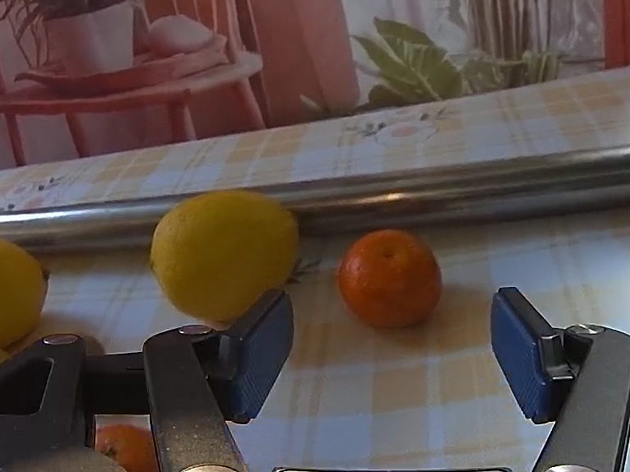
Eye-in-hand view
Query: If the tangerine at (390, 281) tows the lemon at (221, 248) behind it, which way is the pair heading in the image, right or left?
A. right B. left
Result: A. right
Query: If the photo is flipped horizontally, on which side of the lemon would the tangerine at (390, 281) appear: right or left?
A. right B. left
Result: B. left
